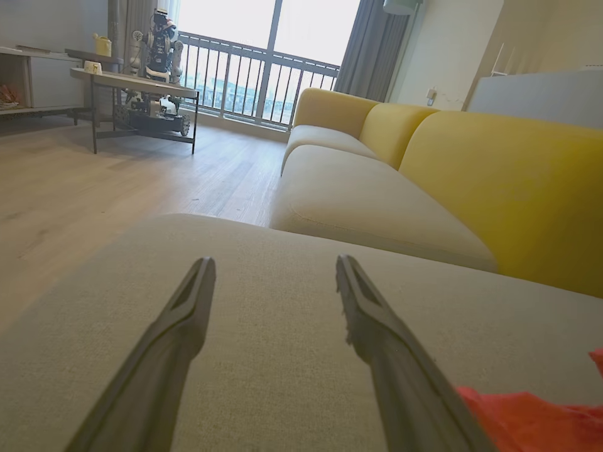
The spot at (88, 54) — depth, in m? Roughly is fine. 2.1 metres
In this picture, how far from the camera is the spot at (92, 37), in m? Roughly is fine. 2.4 metres
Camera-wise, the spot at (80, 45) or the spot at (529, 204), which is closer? the spot at (529, 204)
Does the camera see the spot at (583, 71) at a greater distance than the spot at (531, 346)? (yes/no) yes
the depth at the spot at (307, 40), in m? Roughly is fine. 3.2 metres
